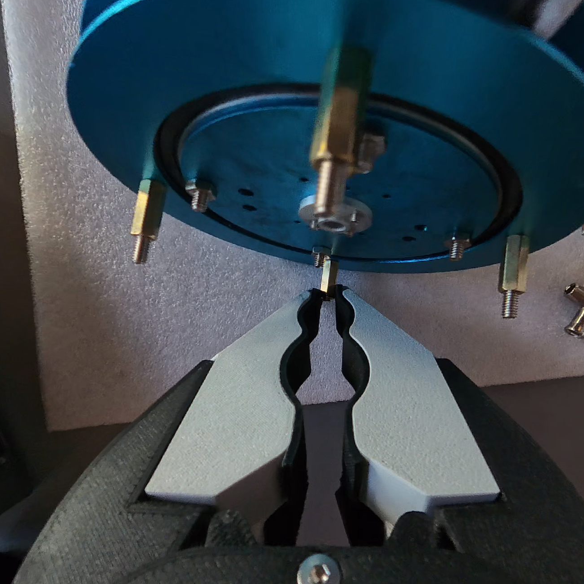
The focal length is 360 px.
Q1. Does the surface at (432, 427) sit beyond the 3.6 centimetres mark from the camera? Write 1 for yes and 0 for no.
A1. 1

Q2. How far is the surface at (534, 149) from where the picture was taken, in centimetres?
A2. Approx. 6.1 centimetres

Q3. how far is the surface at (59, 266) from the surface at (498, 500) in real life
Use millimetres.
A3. Approx. 170 millimetres

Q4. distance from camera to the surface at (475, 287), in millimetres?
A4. Approx. 159 millimetres

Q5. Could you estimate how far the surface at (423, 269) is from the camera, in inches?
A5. Approx. 5.0 inches

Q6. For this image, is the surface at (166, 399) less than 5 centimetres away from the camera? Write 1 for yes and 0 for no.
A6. 0

